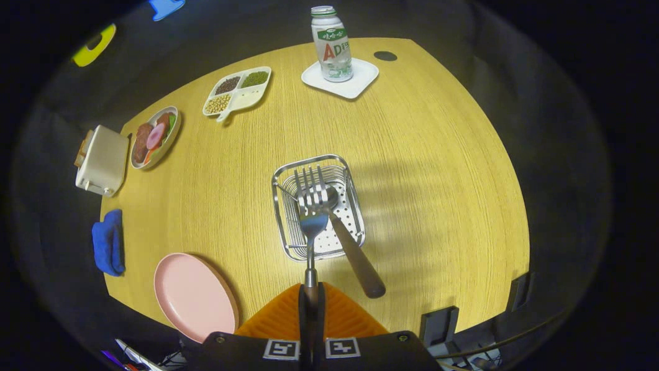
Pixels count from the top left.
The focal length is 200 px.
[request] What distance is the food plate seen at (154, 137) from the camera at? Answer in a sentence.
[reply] Looking through the camera, the food plate seen at (154, 137) is about 34.4 cm away.
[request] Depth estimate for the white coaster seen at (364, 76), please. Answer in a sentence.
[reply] Seen from the camera, the white coaster seen at (364, 76) lies at a depth of 33.3 cm.
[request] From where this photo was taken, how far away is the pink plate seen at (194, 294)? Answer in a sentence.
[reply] The depth at the pink plate seen at (194, 294) is 23.4 cm.
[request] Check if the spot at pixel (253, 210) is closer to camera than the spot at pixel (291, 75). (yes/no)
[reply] yes
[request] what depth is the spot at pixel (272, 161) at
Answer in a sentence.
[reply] The distance between the lens and the spot at pixel (272, 161) is 30.2 cm.
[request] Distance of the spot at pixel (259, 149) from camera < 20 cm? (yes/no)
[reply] no
